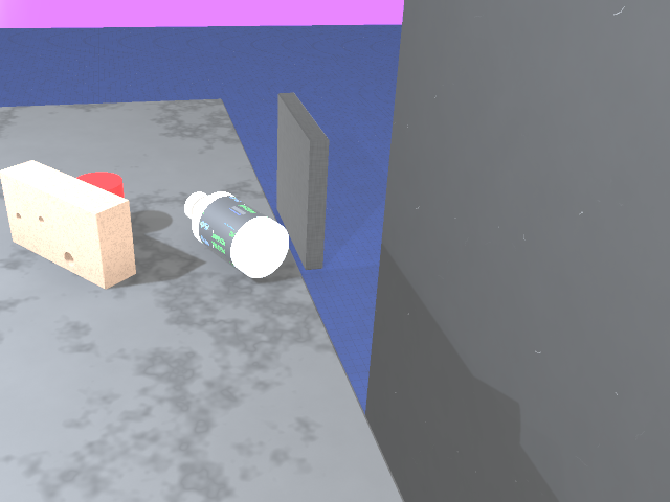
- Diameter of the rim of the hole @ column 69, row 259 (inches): 0.6 in
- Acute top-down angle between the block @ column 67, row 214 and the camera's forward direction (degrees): 57°
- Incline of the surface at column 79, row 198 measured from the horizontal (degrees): 0°
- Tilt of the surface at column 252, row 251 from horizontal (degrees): 90°
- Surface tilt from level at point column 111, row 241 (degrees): 90°
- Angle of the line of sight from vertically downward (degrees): 61°
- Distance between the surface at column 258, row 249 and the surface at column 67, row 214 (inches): 6.8 in
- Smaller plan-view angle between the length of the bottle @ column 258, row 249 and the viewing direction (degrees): 43°
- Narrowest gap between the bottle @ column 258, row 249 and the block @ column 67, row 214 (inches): 2.6 in
